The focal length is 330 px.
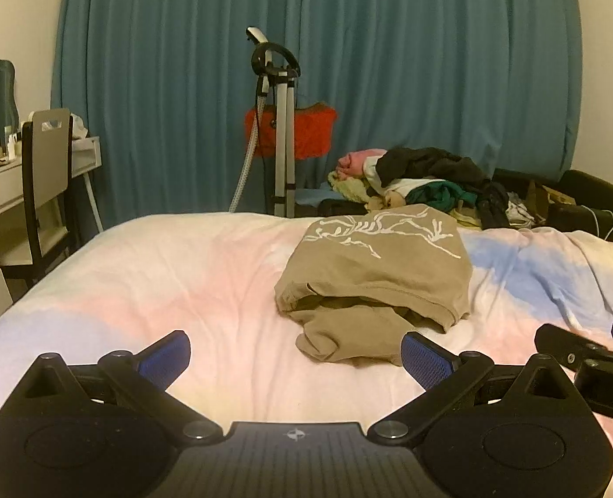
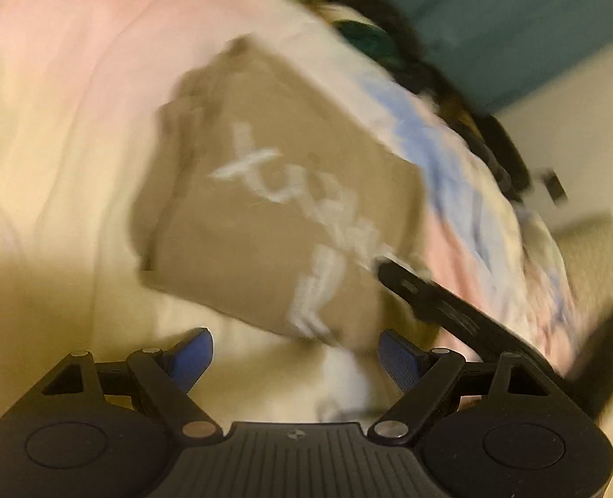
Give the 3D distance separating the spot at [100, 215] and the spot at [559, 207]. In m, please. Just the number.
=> 1.89
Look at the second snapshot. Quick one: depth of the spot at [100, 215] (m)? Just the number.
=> 0.14
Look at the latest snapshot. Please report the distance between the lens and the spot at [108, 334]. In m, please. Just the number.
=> 0.13
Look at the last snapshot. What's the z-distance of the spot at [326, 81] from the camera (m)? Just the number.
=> 0.33
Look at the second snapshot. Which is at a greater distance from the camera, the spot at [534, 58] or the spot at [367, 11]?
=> spot at [534, 58]
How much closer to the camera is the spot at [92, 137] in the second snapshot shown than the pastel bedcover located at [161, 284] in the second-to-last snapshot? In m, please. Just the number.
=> 0.28
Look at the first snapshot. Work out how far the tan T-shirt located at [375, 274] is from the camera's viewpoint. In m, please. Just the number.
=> 0.37
